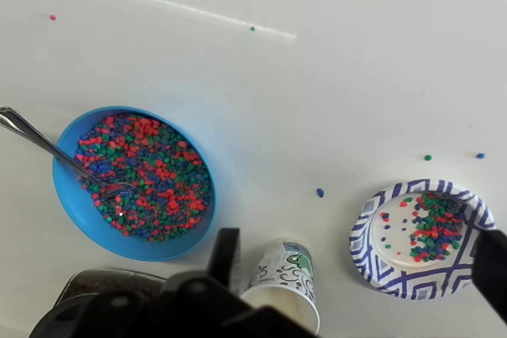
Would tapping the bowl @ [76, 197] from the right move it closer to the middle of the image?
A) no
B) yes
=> A
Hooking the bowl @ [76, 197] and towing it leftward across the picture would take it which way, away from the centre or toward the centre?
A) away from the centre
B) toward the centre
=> A
